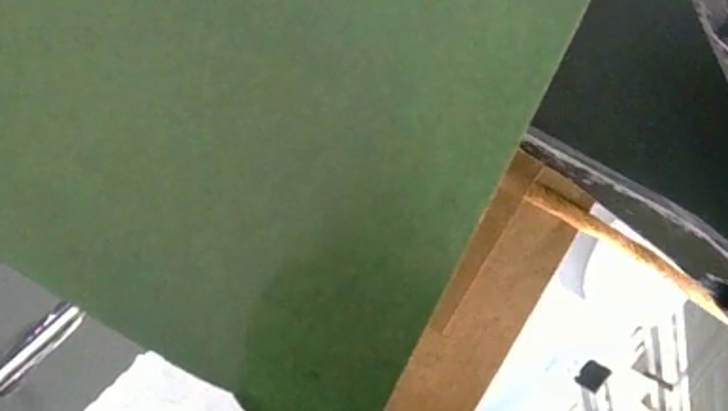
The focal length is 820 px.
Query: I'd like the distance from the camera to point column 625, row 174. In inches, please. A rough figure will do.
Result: 5 inches
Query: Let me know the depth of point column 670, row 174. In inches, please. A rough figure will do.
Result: 6 inches
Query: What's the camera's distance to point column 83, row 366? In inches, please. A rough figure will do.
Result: 16 inches
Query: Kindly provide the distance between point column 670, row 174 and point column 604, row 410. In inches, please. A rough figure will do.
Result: 29 inches
